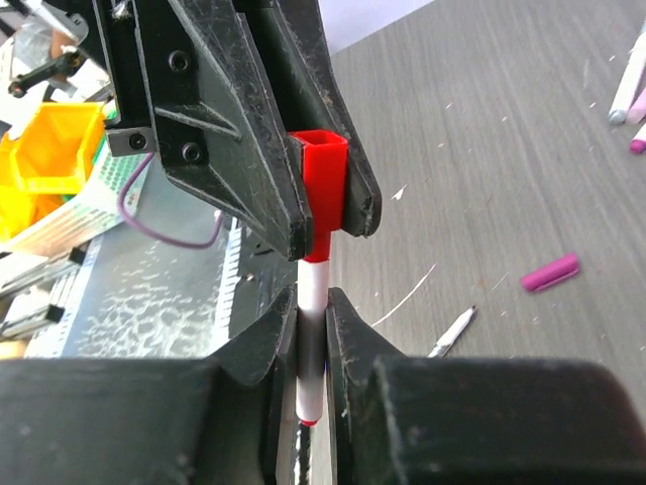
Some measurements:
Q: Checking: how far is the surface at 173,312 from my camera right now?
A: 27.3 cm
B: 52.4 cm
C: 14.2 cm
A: B: 52.4 cm
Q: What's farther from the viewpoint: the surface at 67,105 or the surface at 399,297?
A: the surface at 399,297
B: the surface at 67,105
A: B: the surface at 67,105
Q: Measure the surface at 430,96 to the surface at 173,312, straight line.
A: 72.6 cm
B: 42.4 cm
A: B: 42.4 cm
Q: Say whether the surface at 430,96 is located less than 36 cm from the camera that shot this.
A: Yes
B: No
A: B: No
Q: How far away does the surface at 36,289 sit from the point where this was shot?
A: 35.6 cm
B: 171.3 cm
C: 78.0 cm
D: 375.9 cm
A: C: 78.0 cm
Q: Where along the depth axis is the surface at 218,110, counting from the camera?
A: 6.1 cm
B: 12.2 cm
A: B: 12.2 cm
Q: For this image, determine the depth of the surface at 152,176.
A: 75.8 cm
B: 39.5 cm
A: A: 75.8 cm
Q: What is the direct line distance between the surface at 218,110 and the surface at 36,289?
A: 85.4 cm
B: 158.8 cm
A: A: 85.4 cm
